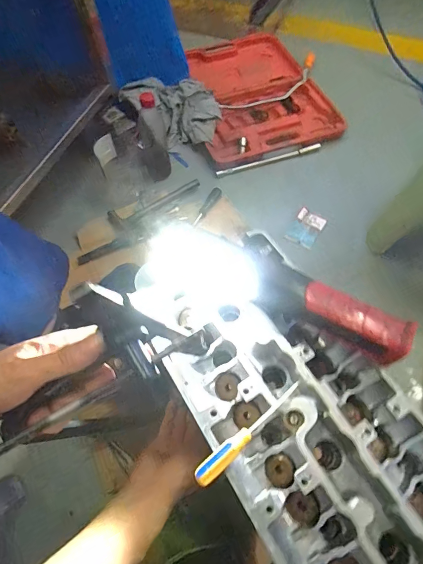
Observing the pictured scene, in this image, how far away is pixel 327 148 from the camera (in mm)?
1015

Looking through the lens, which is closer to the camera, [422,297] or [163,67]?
[422,297]

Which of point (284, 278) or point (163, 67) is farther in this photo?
point (163, 67)

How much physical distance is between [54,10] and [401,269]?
96.6cm

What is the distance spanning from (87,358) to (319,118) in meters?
1.034

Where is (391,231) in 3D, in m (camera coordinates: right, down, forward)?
(0.406, -0.114, 0.796)

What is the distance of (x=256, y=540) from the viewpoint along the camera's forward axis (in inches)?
23.06

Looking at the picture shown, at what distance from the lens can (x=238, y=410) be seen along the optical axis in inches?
15.26

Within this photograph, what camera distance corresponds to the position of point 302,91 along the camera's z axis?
1070 mm

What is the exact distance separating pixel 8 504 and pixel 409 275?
85.9cm

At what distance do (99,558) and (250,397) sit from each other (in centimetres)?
19.0

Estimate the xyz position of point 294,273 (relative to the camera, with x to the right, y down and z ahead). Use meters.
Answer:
(0.103, -0.011, 0.444)

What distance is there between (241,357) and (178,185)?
659 millimetres

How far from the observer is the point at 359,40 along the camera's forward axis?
47.57 inches

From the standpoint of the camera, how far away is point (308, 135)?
0.980 meters

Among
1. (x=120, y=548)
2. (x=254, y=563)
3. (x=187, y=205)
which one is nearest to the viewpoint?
(x=120, y=548)

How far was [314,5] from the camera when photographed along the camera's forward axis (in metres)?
1.578

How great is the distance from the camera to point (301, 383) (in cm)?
37.6

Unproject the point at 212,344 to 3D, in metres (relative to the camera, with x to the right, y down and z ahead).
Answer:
(0.001, 0.069, 0.399)

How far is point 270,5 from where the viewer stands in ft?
4.887

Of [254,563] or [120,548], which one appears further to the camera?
[254,563]

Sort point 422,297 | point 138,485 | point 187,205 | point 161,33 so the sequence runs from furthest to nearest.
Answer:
point 161,33 > point 187,205 > point 422,297 > point 138,485

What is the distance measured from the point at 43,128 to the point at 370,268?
889mm
